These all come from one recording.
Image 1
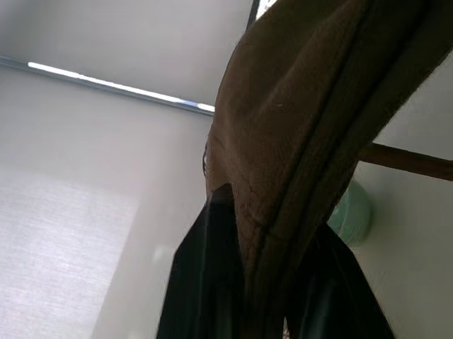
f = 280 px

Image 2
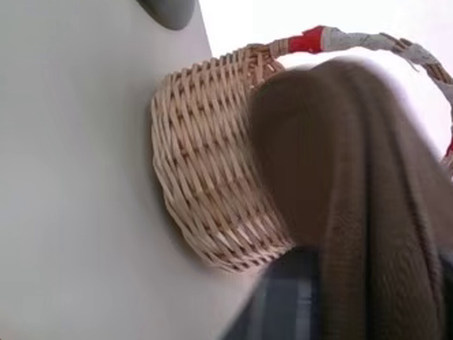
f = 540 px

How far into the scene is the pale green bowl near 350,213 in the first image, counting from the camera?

approx. 39.6 cm

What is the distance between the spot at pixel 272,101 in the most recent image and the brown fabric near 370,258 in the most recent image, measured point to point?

approx. 5.5 cm

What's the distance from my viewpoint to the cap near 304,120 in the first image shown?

approx. 5.8 cm

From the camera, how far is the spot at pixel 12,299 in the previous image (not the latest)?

approx. 60.5 cm

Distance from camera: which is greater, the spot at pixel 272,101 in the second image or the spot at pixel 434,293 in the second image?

the spot at pixel 272,101 in the second image

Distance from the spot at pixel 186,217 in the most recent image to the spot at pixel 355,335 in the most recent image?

approx. 36.8 cm

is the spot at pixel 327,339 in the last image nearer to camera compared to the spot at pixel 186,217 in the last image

yes

